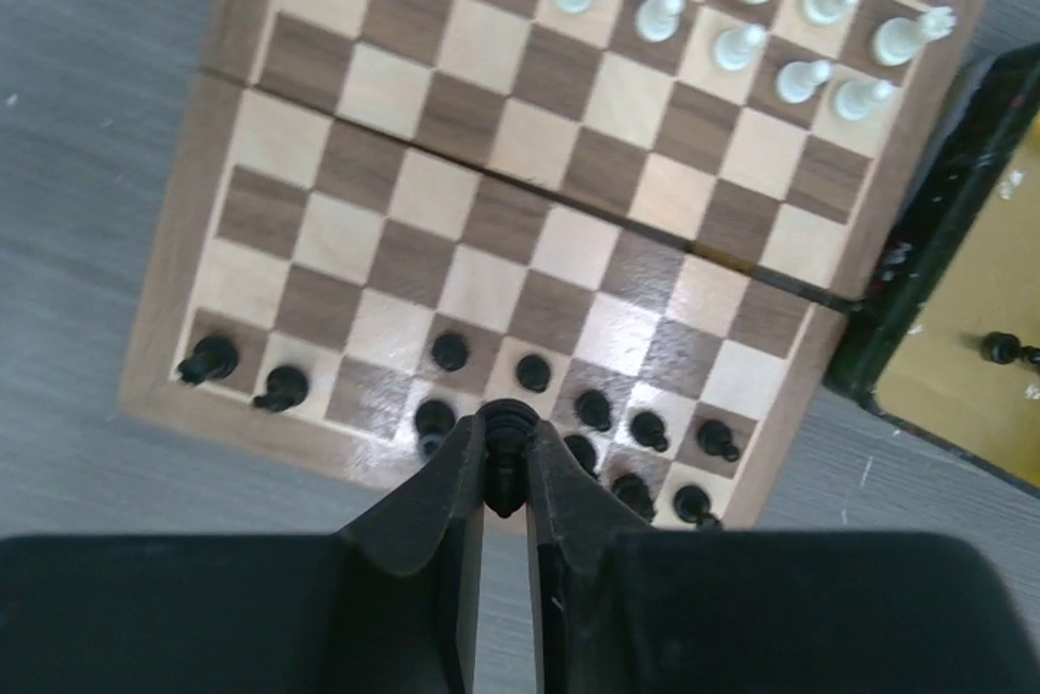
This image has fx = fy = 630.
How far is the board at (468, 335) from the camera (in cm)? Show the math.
Actual size ≈ 28.4 cm
Edges: (156, 242), (794, 433)
Size in the image = √((794 − 156)² + (433 − 242)²) = 666 px
Depth = focal length × actual size ÷ size in the image = 630 × 28.4 ÷ 666 = 26.9 cm
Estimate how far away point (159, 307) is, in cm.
25.1
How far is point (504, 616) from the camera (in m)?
0.321
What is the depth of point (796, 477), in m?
0.319
